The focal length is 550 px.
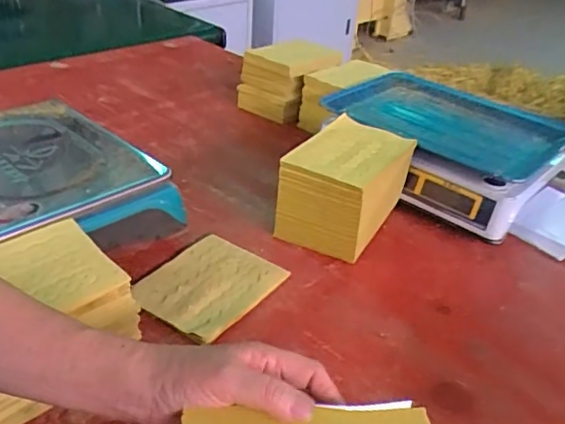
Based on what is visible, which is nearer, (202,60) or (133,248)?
(133,248)

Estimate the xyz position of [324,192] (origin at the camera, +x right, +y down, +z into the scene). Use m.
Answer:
(0.051, -0.023, 0.654)

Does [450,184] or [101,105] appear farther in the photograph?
[101,105]

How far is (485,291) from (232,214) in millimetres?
346

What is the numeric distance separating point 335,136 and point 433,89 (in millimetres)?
307

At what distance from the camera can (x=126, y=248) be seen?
0.670 metres

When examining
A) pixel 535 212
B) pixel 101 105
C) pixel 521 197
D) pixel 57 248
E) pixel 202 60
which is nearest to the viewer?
pixel 57 248

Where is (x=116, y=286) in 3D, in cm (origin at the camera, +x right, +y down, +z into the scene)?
(-14.8, 6.7, 48.7)

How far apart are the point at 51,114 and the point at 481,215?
0.588 metres

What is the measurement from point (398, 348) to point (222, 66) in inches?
32.08

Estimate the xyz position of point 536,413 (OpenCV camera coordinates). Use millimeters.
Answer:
(241, 191, 511)

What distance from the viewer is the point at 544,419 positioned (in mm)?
506

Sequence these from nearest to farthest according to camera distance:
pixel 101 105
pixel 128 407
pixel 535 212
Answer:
pixel 128 407 → pixel 535 212 → pixel 101 105

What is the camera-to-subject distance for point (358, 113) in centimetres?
87.3

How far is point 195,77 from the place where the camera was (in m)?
1.182

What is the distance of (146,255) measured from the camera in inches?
25.97

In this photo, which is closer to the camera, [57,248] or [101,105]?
[57,248]

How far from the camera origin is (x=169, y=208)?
0.653m

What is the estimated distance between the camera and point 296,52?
1029mm

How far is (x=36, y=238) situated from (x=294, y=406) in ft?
1.031

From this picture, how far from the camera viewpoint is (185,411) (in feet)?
1.137

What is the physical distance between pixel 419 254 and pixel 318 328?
0.204 m

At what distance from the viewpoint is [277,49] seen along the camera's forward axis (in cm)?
103.2
